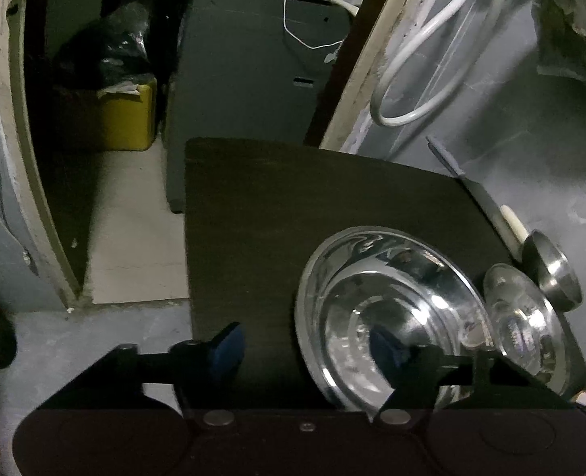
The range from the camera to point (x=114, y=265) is 94.5 centimetres.
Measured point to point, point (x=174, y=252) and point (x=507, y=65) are 114.1 centimetres apart.
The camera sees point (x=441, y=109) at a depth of 53.1 centimetres.
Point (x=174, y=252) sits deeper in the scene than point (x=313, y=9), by 36.4 centimetres.
